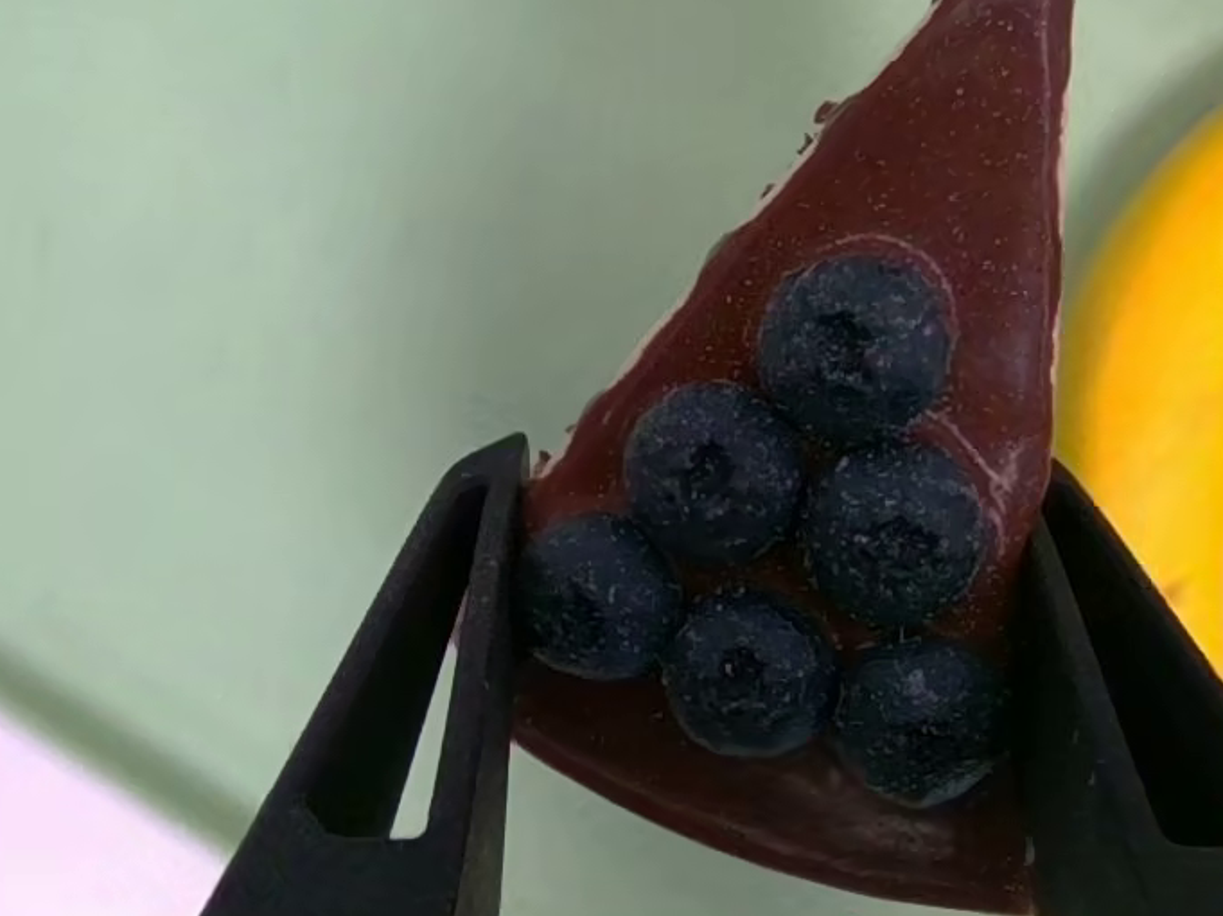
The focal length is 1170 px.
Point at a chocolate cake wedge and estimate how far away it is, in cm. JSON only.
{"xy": [850, 505], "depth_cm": 11.0}
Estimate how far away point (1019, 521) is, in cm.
11.4
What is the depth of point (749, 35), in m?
0.229
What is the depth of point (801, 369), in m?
0.111
